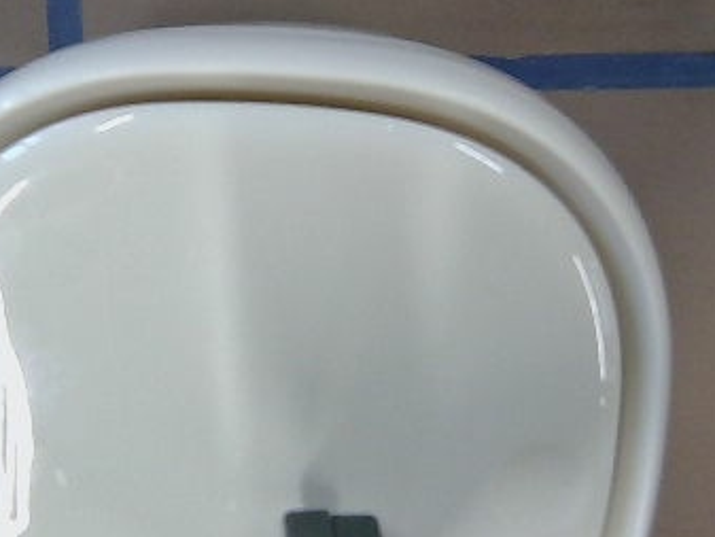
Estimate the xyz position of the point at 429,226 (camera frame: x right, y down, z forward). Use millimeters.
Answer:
(11, -6, 150)

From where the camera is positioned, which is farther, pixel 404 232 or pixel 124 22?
pixel 124 22

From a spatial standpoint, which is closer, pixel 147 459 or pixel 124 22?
pixel 147 459

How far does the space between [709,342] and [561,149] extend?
0.566ft

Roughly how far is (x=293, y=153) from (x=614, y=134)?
159mm

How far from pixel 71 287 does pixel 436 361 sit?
0.059 metres

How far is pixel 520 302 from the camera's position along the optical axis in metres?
0.155

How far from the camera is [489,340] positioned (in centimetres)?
15.6

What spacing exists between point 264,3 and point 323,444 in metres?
0.149

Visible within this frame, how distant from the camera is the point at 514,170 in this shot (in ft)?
0.485

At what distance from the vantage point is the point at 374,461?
0.531ft

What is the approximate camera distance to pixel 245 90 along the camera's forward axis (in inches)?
5.68

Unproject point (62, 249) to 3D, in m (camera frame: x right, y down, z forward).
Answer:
(-0.046, -0.003, 0.149)

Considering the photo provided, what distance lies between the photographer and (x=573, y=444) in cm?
16.1

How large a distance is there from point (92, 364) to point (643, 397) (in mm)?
88

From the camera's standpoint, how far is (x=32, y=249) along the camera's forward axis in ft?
0.489

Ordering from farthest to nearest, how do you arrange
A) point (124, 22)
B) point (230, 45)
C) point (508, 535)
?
point (124, 22) > point (508, 535) > point (230, 45)

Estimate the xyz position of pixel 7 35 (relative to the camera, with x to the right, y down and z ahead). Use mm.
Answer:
(-99, -66, 267)

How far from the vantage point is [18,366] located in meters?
0.155

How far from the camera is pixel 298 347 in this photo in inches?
6.14

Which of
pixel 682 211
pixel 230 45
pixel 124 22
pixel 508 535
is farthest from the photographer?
pixel 682 211

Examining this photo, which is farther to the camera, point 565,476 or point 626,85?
point 626,85

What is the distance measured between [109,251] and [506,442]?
0.229 ft
